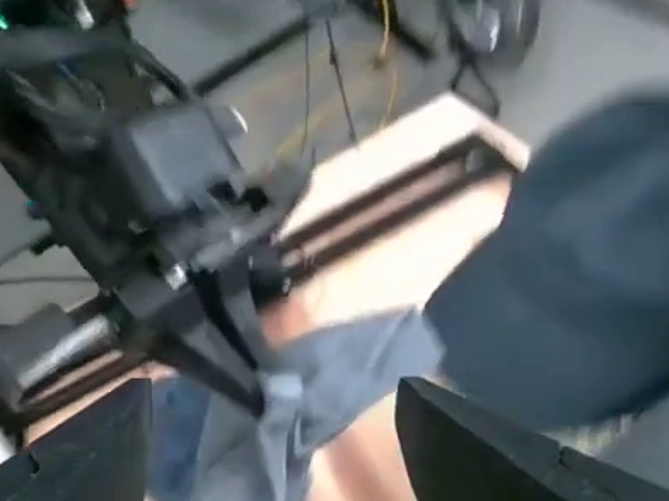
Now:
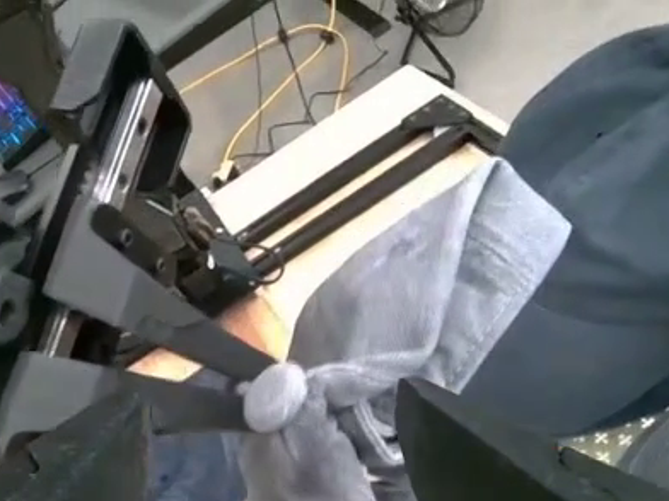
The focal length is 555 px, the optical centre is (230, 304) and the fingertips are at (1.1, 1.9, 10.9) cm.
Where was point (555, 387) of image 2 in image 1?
[543, 384]
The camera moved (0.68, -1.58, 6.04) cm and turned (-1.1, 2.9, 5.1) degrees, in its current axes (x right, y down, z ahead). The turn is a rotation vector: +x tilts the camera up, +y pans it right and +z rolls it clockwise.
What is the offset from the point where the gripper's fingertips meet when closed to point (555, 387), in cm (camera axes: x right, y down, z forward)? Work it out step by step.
Same point in image 1: (543, 384)
Lens distortion: small
With the camera's turn undone = (543, 384) rotated by (1.1, -2.9, -5.1) degrees = (512, 345)
Shift in x = 512 - 555 = -43 px
Pixels from centre = 512 - 230 = 282 px
Depth = (focal length * move right - pixels from centre * move ahead) / shift = (555 * 0.68 - 282 * 6.04) / (-43) = (377.4 - 1703.28) / (-43) = -1325.88 / (-43) = 30.8 cm
Right of the camera ~ 18.3 cm
Down from the camera ~ 4.6 cm
Offset = (right, down, depth) - fingertips = (18.3, 4.6, 30.8) - (1.1, 1.9, 10.9) = (17.2, 2.7, 19.9) cm
If I closed now, would that point be between the fingertips? no
